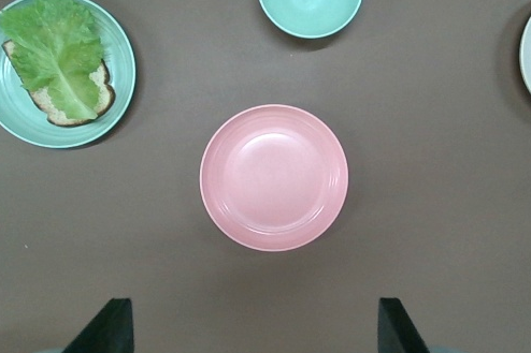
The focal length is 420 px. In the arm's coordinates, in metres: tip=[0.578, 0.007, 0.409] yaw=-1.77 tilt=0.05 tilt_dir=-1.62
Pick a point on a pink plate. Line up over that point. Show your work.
Pink plate: at (274, 177)
Spot straight below the gripper: (259, 172)
Gap right in the image ~ 0.020 m
Gap up in the image ~ -0.007 m
Image right, in the arm's axes = (cos(yaw), sin(yaw)) = (cos(-1.77), sin(-1.77)) = (-0.198, -0.980)
Image up, in the arm's axes = (-sin(yaw), cos(yaw)) = (0.980, -0.198)
Move = gap right * image right + gap up * image up = 0.020 * (-0.198, -0.980) + (-0.007) * (0.980, -0.198) = (-0.011, -0.018) m
Goal = tip + move = (0.578, 0.007) + (-0.011, -0.018) = (0.567, -0.011) m
Distance to move = sqrt((-0.011)**2 + (-0.018)**2) = 0.021 m
Lined up already (within 0.02 m)? 0.021 >= 0.02, so no
